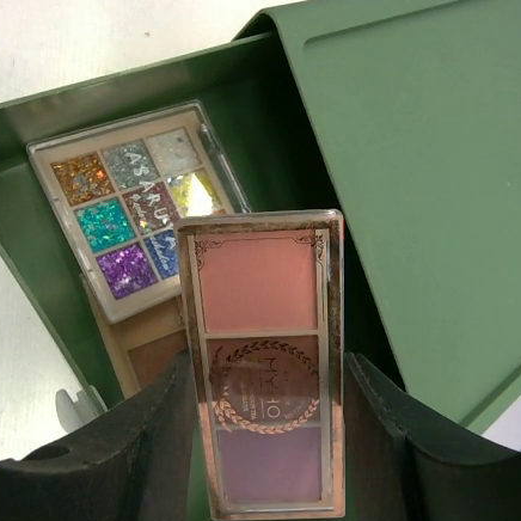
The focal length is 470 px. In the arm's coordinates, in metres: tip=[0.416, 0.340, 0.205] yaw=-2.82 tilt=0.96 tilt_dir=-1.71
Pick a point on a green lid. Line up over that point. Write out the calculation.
Green lid: at (461, 114)
Where the gripper would land: (268, 363)
Gap right in the image ~ 0.096 m
Gap up in the image ~ 0.096 m
Image right, in the arm's axes = (cos(yaw), sin(yaw)) = (cos(-2.82), sin(-2.82)) = (-0.949, -0.316)
Image up, in the arm's axes = (-sin(yaw), cos(yaw)) = (0.316, -0.949)
Move = gap right * image right + gap up * image up = 0.096 * (-0.949, -0.316) + 0.096 * (0.316, -0.949) = (-0.061, -0.121) m
Goal = tip + move = (0.416, 0.340) + (-0.061, -0.121) = (0.355, 0.219) m
Distance to move = sqrt((-0.061)**2 + (-0.121)**2) = 0.136 m
Lined up to begin with (within 0.02 m)? 0.136 >= 0.02, so no
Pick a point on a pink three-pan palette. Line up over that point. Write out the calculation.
Pink three-pan palette: at (262, 292)
Where the gripper would land: (268, 363)
Gap right in the image ~ -0.009 m
Gap up in the image ~ 0.023 m
Image right, in the arm's axes = (cos(yaw), sin(yaw)) = (cos(-2.82), sin(-2.82)) = (-0.949, -0.316)
Image up, in the arm's axes = (-sin(yaw), cos(yaw)) = (0.316, -0.949)
Move = gap right * image right + gap up * image up = -0.009 * (-0.949, -0.316) + 0.023 * (0.316, -0.949) = (0.016, -0.019) m
Goal = tip + move = (0.416, 0.340) + (0.016, -0.019) = (0.432, 0.321) m
Distance to move = sqrt(0.016**2 + (-0.019)**2) = 0.025 m
Lined up to begin with (within 0.02 m)? 0.025 >= 0.02, so no
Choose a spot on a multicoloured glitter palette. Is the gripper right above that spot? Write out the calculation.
Multicoloured glitter palette: at (121, 179)
Where the gripper would land: (268, 363)
Gap right in the image ~ -0.030 m
Gap up in the image ~ 0.066 m
Image right, in the arm's axes = (cos(yaw), sin(yaw)) = (cos(-2.82), sin(-2.82)) = (-0.949, -0.316)
Image up, in the arm's axes = (-sin(yaw), cos(yaw)) = (0.316, -0.949)
Move = gap right * image right + gap up * image up = -0.030 * (-0.949, -0.316) + 0.066 * (0.316, -0.949) = (0.049, -0.053) m
Goal = tip + move = (0.416, 0.340) + (0.049, -0.053) = (0.465, 0.287) m
Distance to move = sqrt(0.049**2 + (-0.053)**2) = 0.072 m
Lined up (within 0.02 m)? 0.072 >= 0.02, so no
